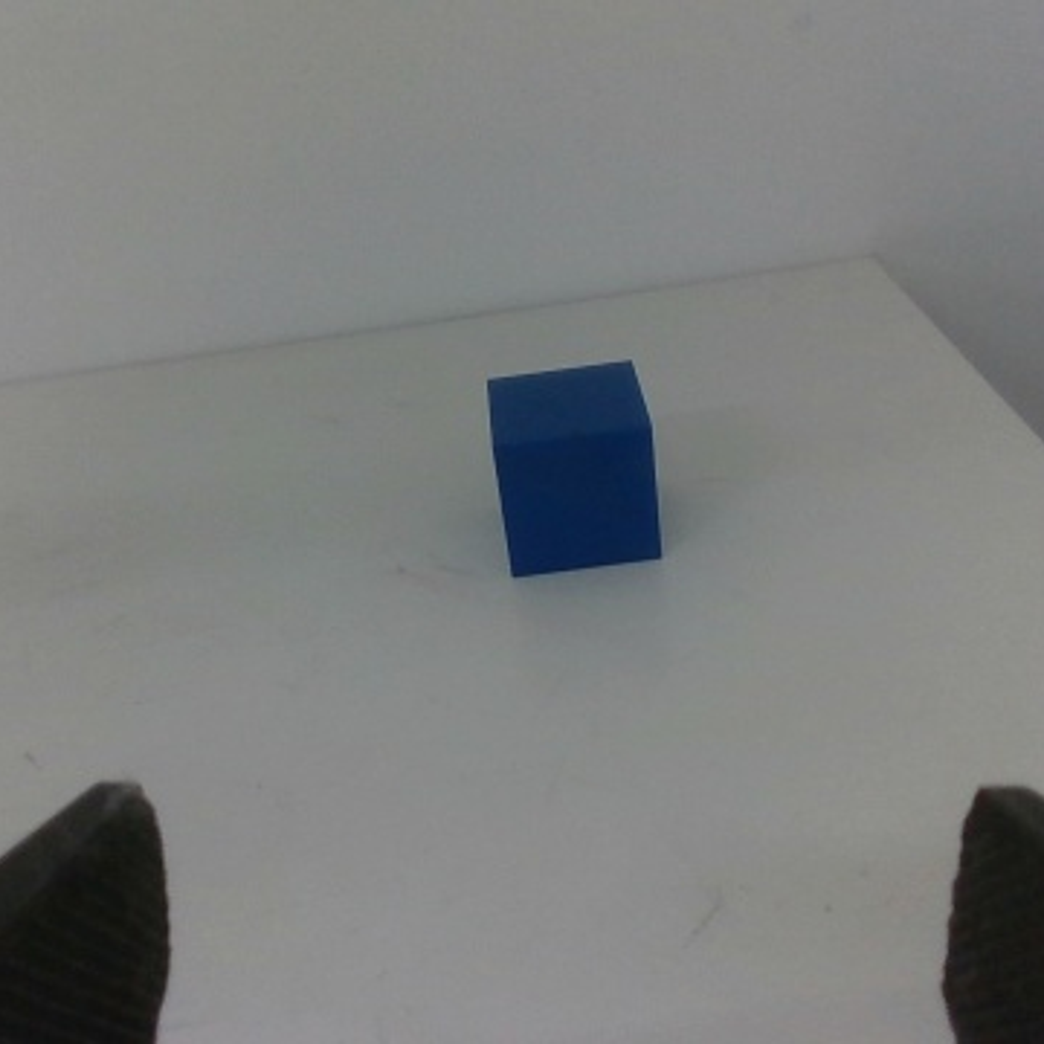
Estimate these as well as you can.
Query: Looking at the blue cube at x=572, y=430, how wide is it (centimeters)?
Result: about 4.9 cm
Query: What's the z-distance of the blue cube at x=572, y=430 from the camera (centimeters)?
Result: about 41.0 cm
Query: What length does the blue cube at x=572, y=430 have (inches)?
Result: about 2.7 in
